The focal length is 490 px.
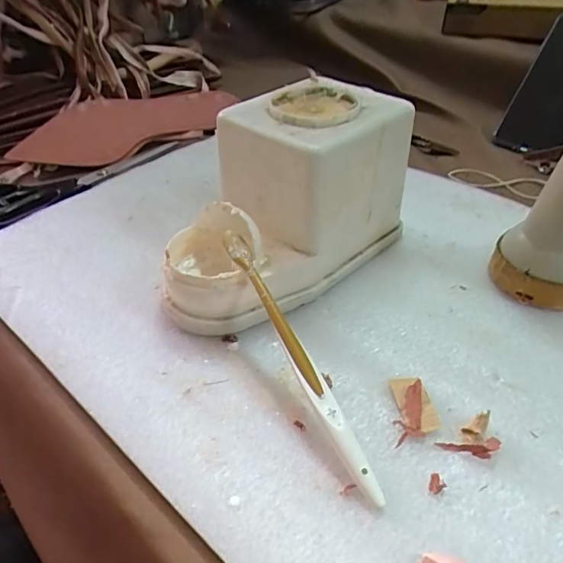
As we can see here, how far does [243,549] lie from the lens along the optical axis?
23.5cm

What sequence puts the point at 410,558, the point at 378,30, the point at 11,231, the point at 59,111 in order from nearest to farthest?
1. the point at 410,558
2. the point at 11,231
3. the point at 59,111
4. the point at 378,30

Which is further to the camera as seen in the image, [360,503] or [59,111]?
[59,111]

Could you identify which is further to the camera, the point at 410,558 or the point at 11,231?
the point at 11,231

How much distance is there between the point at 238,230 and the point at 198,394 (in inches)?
4.35

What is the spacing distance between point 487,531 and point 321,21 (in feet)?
2.382

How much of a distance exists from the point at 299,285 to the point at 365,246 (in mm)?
71

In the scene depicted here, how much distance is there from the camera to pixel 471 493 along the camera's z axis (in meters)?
0.251

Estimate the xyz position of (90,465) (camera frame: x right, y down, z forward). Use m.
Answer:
(-0.110, 0.106, 0.283)

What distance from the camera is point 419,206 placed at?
43.7 centimetres

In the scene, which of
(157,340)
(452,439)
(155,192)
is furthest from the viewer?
(155,192)

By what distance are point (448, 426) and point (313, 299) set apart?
0.418 feet

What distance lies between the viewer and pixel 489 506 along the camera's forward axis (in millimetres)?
246

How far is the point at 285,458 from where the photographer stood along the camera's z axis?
10.63 inches

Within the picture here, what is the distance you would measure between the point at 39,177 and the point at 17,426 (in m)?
0.288

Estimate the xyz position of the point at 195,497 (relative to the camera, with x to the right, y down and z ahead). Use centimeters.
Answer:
(-4.5, 11.2, 25.4)

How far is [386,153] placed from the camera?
0.349m

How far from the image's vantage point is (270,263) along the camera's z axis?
1.088 feet

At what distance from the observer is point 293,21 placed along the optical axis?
27.64 inches

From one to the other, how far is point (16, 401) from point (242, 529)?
0.650 ft

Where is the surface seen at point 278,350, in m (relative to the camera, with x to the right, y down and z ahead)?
(-0.002, 0.046, 0.328)

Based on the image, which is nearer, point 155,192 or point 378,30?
point 155,192

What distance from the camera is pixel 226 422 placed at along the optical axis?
0.946ft
